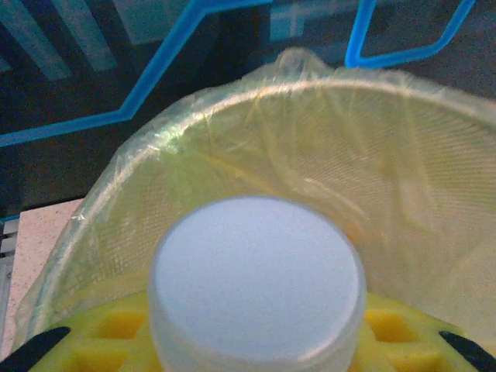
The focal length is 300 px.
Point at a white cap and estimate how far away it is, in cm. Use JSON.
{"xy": [257, 288], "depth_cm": 5.4}
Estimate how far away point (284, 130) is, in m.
0.20
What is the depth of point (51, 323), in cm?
11.9
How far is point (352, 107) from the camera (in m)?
0.18
